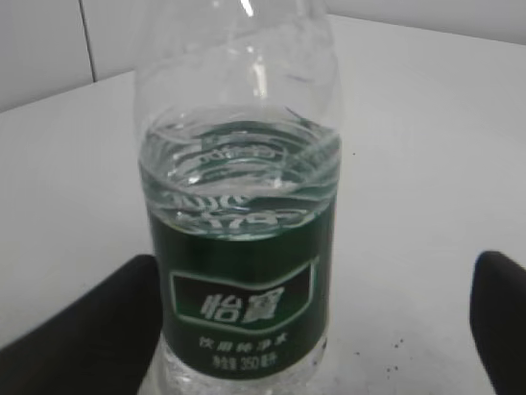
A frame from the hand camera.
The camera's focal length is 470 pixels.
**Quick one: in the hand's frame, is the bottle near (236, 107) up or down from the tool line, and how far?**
Down by 0.035 m

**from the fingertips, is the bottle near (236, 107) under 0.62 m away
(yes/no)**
Yes

